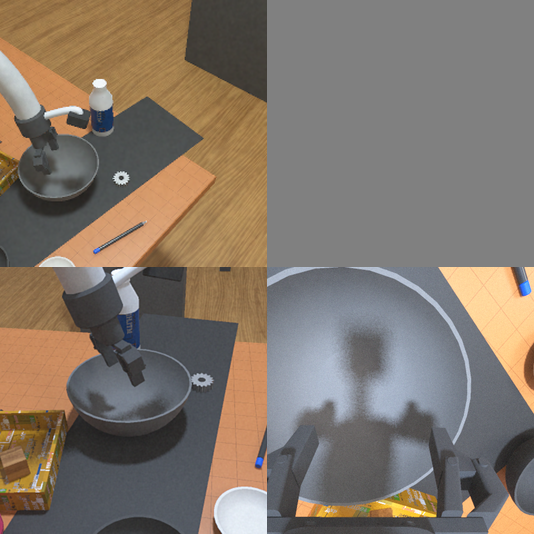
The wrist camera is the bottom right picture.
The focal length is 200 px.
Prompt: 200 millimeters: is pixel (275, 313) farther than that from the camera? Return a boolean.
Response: false

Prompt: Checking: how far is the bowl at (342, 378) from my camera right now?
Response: about 18.6 centimeters

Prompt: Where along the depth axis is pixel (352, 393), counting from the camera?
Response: about 19.3 centimeters

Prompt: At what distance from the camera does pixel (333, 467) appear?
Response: about 18.1 centimeters

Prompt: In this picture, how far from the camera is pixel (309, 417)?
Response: about 18.4 centimeters

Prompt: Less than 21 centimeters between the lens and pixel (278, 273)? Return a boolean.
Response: true

